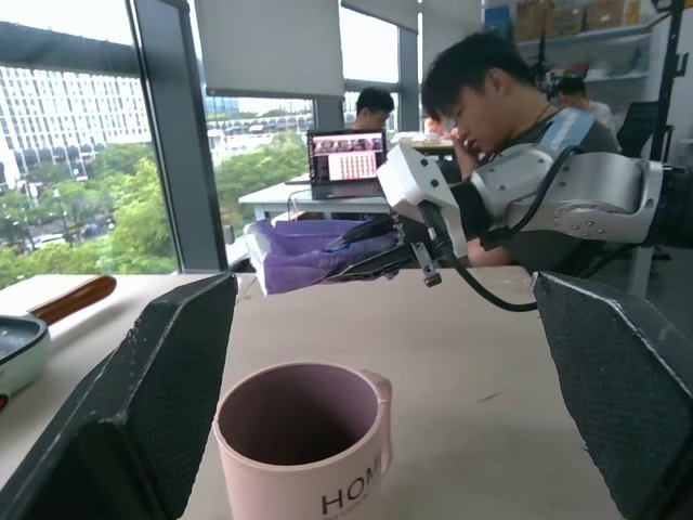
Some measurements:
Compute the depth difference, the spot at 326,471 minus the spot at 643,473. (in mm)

110 mm behind.

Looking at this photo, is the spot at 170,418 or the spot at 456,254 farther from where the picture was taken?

That would be the spot at 456,254.

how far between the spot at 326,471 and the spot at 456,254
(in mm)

Looks like 175 mm.

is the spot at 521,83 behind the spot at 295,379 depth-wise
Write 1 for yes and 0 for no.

1

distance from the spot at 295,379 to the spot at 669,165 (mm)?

My estimate is 299 mm.

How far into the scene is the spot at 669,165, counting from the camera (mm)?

It's 300 mm away.

